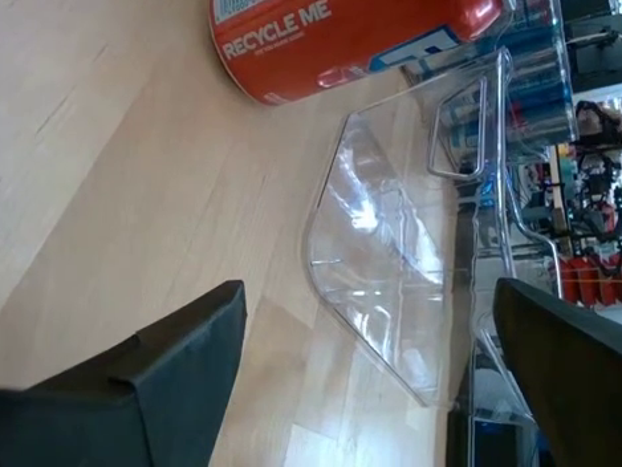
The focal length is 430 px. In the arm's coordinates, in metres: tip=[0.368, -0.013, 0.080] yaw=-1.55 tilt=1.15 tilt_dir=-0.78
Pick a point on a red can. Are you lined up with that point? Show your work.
Red can: pixel (352, 31)
Where the gripper would land if it went straight down: (147, 321)
Offset right in the picture ≈ 0.019 m
Offset up in the picture ≈ 0.107 m
Picture right, in the arm's axes = (cos(yaw), sin(yaw)) = (cos(-1.55), sin(-1.55)) = (0.021, -1.000)
Picture up, in the arm's axes = (-sin(yaw), cos(yaw)) = (1.000, 0.021)
Move = offset right × picture right + offset up × picture up = 0.019 × (0.021, -1.000) + 0.107 × (1.000, 0.021) = (0.107, -0.017) m
Target = tip + move = (0.368, -0.013) + (0.107, -0.017) = (0.475, -0.030) m
Length of the move = √(0.107² + (-0.017)²) = 0.108 m
Lined up (within 0.02 m)? 0.108 ≥ 0.02, so no
